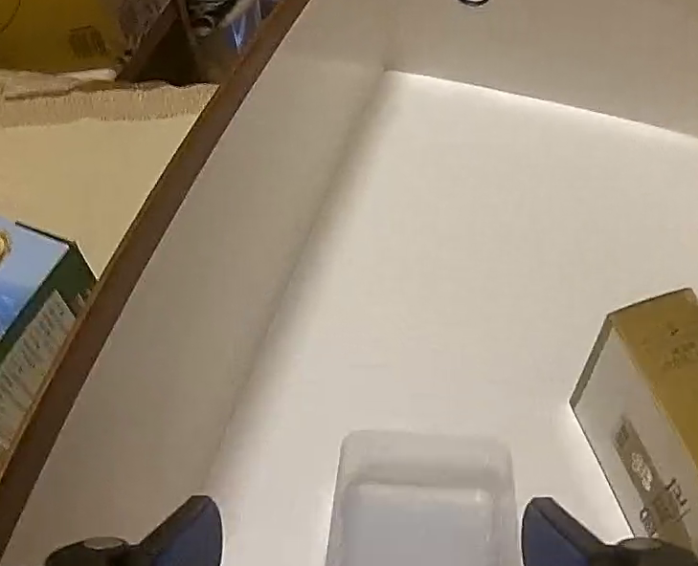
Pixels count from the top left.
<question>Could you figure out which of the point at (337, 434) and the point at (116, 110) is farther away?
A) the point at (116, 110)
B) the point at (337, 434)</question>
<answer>A)</answer>
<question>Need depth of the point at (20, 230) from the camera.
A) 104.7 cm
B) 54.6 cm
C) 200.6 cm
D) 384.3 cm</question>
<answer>B)</answer>
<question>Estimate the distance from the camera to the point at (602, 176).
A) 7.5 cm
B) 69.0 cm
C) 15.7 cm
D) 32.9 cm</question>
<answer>D)</answer>
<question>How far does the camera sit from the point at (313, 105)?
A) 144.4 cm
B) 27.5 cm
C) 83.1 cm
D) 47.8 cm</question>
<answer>B)</answer>
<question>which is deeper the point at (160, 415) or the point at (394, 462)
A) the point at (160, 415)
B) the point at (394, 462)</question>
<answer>B)</answer>
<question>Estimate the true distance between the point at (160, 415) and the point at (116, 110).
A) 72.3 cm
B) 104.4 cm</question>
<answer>A)</answer>
